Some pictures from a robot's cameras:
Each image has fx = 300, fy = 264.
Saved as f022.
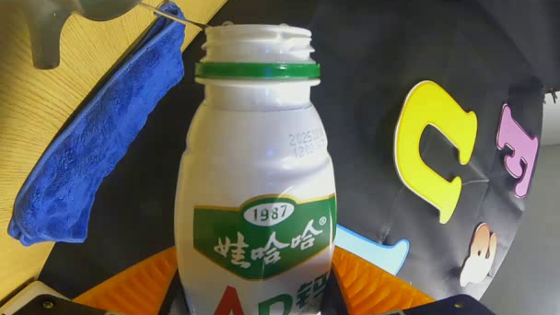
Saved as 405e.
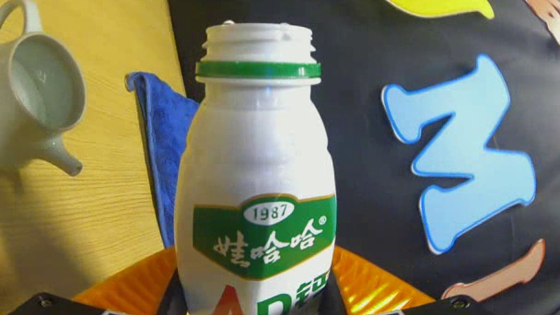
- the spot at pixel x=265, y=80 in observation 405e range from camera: 3.0 inches
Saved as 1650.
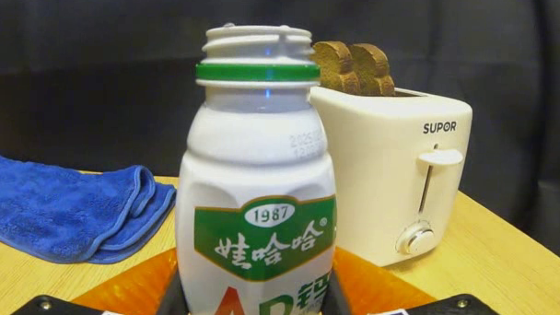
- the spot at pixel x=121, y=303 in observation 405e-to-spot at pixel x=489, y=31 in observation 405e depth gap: 14.9 inches
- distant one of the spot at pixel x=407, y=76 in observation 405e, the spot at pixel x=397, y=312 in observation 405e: the spot at pixel x=407, y=76 in observation 405e
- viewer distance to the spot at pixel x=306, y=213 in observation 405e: 3.3 inches
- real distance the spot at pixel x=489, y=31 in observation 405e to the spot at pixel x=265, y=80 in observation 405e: 26.1 inches
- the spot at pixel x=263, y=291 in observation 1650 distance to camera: 3.4 inches
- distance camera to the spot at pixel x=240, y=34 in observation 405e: 3.0 inches
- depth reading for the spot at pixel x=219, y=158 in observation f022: 3.1 inches
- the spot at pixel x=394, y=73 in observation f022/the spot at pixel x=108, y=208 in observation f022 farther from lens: the spot at pixel x=394, y=73 in observation f022
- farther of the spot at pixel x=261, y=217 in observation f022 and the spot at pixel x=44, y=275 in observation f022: the spot at pixel x=44, y=275 in observation f022
